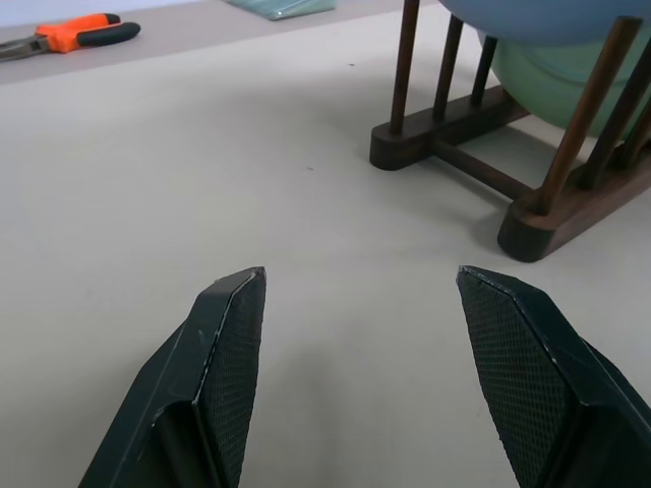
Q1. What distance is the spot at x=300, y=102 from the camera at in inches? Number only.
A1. 12.2

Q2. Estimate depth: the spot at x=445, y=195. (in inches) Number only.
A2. 8.9

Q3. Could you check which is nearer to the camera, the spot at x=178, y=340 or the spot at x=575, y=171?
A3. spot at x=178, y=340

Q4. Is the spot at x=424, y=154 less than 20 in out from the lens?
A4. Yes.

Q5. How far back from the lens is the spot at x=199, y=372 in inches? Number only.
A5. 2.4

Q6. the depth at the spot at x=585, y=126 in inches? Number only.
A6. 6.1

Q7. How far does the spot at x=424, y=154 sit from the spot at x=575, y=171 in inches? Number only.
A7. 3.2

